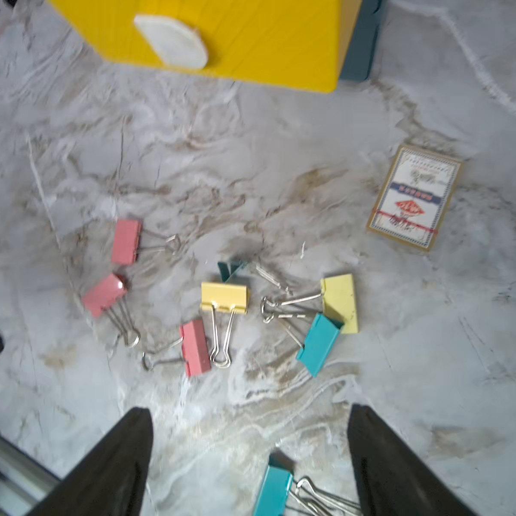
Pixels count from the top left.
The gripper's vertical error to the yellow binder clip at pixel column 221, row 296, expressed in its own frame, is 8.3 centimeters down.
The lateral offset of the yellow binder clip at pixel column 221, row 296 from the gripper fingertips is 3.4 centimeters to the left.
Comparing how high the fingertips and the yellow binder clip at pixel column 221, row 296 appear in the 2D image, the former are lower.
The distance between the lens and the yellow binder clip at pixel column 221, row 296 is 30.3 centimeters.
